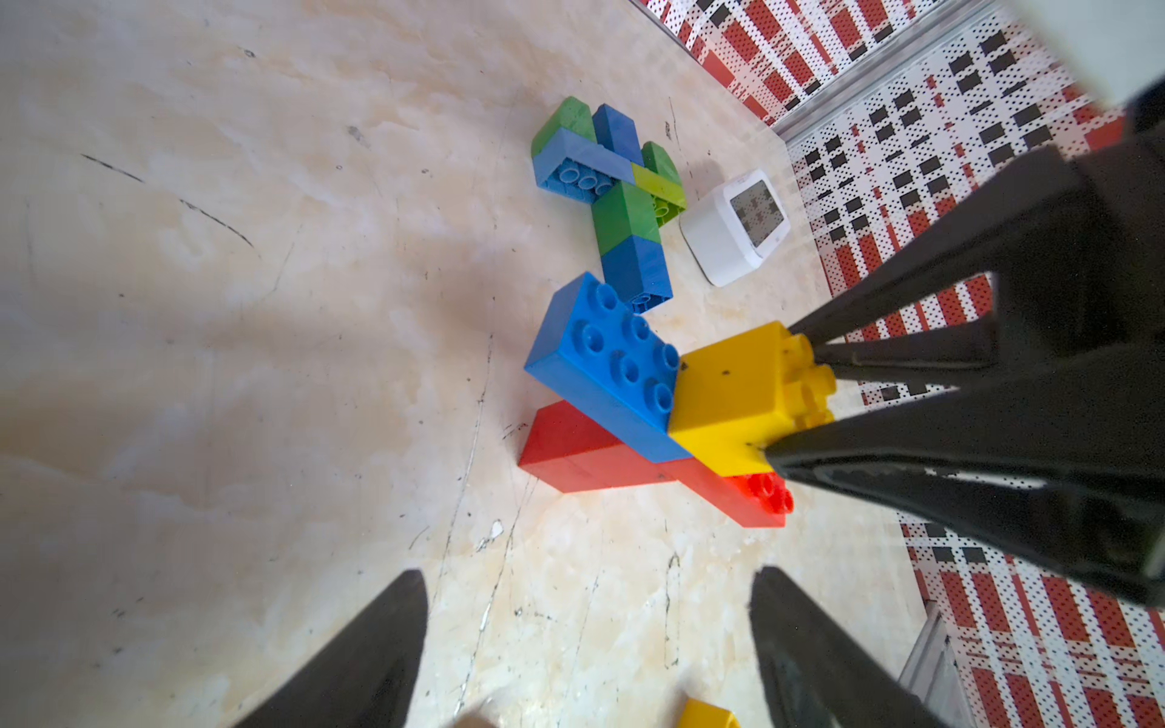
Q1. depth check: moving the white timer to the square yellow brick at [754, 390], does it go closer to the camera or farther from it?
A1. closer

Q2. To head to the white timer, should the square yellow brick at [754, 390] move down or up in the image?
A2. up

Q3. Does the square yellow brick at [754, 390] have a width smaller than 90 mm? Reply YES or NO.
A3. YES

